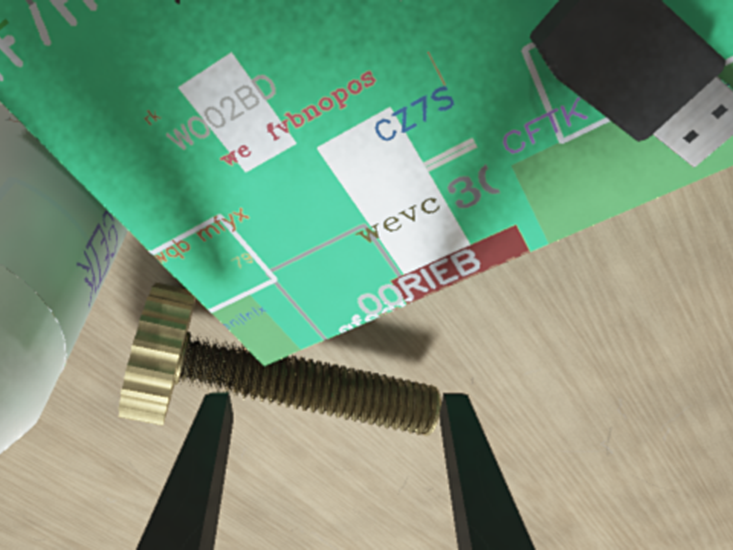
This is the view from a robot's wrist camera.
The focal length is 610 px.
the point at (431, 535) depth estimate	27 cm
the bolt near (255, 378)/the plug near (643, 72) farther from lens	The bolt
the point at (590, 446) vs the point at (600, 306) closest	The point at (600, 306)
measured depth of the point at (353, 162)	11 cm
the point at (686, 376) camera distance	21 cm
